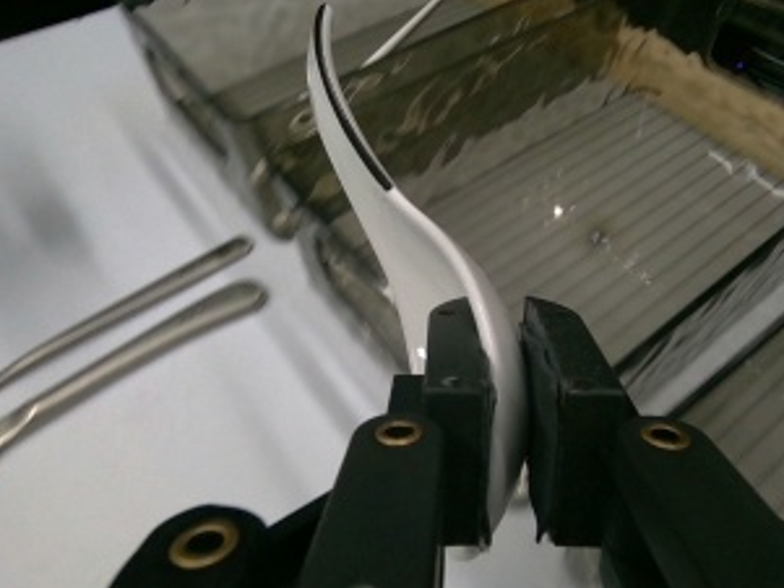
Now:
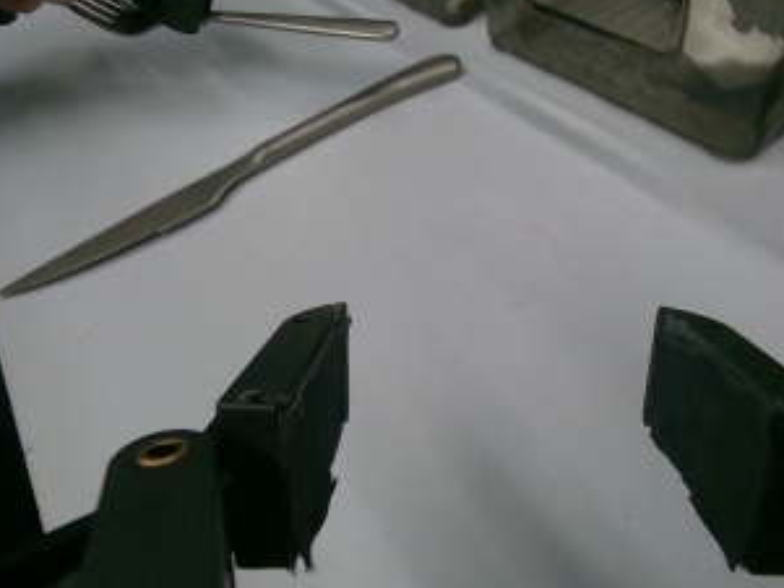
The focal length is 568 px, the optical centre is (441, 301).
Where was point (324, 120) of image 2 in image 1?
[106, 370]
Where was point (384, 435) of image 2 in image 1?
out of view
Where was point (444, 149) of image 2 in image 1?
[225, 431]
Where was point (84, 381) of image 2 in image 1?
out of view
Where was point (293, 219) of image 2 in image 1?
[44, 514]
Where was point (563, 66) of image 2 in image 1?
[364, 340]
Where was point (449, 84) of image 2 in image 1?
[252, 330]
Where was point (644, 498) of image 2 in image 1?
out of view
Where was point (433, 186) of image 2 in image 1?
[203, 486]
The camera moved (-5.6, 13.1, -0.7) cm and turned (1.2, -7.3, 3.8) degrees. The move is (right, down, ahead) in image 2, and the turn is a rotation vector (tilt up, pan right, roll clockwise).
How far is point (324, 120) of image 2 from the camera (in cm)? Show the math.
Match in image 1: (106, 370)
Lens distortion: small
With the camera's turn undone = (106, 370) rotated by (-1.2, 7.3, -3.8) degrees = (202, 396)
Disparity in y = 396 - 120 = 276 px
Pixels from centre = 396 - 301 = 95 px
Depth = (focal length × move down - pixels from centre × move ahead) / disparity = (568 × 13.1 - 95 × (-0.7)) / 276 = (7440.8 - (-66.5)) / 276 = 7507.3 / 276 = 27.2 cm
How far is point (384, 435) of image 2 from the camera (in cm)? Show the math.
Match in image 1: out of view, so can't triangulate
Depth ≈ 17.1 cm
